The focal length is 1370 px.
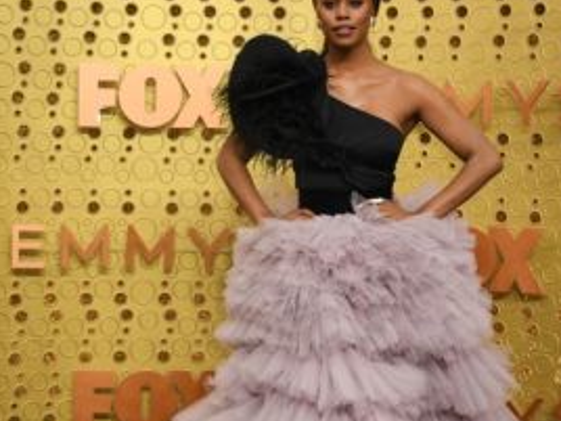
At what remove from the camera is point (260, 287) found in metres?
3.90

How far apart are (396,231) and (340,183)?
0.26m

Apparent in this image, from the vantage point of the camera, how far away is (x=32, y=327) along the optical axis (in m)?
5.33

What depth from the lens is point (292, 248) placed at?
12.6 ft

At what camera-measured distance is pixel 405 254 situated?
3.81 meters

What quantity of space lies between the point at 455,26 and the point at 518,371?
4.35ft

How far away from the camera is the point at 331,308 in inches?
147

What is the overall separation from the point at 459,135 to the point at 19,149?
1.97 meters

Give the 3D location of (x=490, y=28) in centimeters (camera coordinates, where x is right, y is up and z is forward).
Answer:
(79, 68, 511)

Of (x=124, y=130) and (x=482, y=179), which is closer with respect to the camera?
(x=482, y=179)

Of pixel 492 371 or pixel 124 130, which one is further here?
pixel 124 130

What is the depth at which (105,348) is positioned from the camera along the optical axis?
5.41 m

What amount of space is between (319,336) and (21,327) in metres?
1.93

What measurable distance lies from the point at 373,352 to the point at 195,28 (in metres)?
2.07

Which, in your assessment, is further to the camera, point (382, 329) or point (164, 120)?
point (164, 120)

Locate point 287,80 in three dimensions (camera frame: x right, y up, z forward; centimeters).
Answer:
(2, 37, 392)

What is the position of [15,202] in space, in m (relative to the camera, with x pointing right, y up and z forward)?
(-1.01, 0.03, 5.30)

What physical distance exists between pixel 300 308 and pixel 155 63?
1.90 m

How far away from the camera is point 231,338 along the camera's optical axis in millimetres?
3947

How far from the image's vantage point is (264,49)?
12.9 feet

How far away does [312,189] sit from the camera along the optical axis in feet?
13.2
